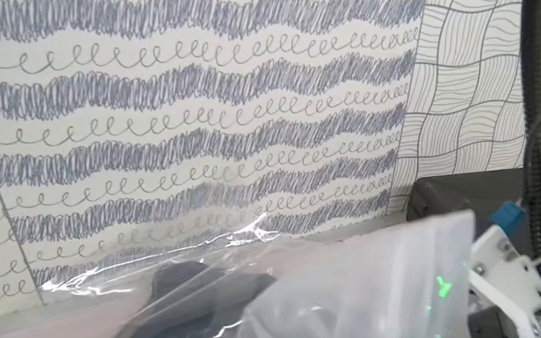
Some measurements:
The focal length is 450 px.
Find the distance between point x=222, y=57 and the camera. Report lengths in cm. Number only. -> 42.7
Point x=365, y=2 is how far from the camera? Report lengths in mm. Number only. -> 452
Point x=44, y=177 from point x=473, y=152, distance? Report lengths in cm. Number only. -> 51.0
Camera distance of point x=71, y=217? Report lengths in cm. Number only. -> 43.8
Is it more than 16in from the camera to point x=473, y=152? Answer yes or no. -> yes
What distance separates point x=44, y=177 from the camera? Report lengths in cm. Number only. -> 41.5
